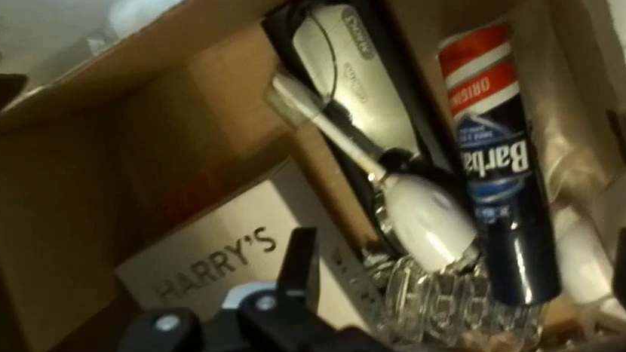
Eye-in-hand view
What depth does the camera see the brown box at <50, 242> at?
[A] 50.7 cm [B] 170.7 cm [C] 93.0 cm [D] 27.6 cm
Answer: [D] 27.6 cm
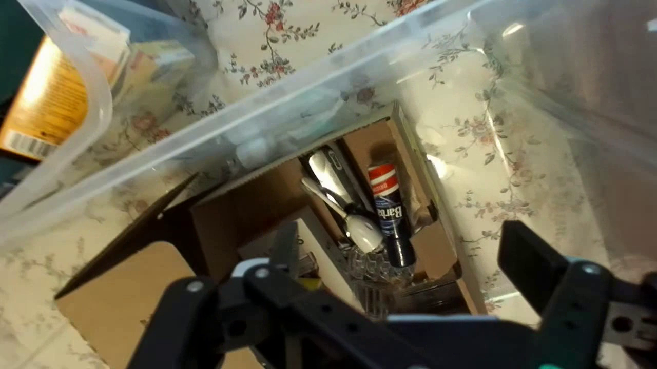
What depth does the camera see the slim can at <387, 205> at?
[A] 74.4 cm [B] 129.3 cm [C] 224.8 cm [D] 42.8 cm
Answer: [D] 42.8 cm
